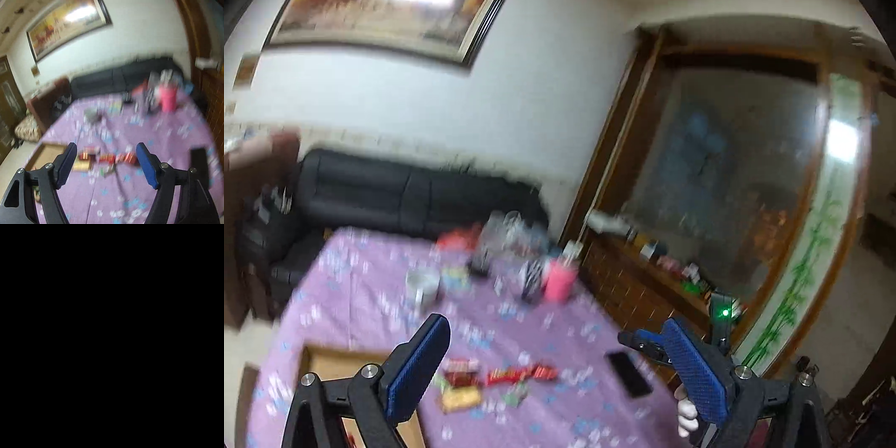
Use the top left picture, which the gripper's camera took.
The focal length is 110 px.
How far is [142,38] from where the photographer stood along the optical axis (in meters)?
1.301

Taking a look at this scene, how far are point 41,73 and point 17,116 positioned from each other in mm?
1653

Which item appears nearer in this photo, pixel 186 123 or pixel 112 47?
pixel 186 123

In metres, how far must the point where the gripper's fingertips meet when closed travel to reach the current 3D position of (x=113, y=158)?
0.244

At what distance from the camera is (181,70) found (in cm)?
120.8

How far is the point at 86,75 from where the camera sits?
1.691 meters

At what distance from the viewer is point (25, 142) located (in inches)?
78.38

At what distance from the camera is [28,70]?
6.632 feet

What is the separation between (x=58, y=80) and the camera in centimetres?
172.0

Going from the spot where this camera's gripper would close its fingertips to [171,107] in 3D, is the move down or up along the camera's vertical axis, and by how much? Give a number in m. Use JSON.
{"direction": "up", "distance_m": 0.065}

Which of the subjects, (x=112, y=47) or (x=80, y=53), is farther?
(x=80, y=53)

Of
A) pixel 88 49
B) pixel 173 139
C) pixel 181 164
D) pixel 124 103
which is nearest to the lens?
pixel 181 164

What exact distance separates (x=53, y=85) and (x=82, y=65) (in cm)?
63.2

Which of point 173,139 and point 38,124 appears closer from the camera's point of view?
point 173,139

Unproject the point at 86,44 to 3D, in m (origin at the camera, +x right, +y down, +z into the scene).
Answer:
(-0.411, -1.167, 1.521)

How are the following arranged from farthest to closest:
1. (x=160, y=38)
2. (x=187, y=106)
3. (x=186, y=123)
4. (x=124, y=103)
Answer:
1. (x=160, y=38)
2. (x=124, y=103)
3. (x=187, y=106)
4. (x=186, y=123)

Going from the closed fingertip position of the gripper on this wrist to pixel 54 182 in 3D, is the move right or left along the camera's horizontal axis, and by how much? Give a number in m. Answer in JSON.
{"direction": "left", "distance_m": 0.035}

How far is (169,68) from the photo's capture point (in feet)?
4.127

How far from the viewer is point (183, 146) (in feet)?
0.990

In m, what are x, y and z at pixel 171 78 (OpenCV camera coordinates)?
(0.257, -0.146, 0.391)

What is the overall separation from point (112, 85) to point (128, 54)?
58.1 centimetres

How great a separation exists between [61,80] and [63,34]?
933 millimetres

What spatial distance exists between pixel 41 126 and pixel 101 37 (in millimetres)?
1734

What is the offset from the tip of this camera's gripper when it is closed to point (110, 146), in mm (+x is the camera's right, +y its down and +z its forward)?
(-1, 97, 283)

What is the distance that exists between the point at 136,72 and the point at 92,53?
835 mm

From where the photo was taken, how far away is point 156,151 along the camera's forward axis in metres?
0.331

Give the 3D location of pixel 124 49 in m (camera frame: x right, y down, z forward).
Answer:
(0.209, -0.999, 1.468)
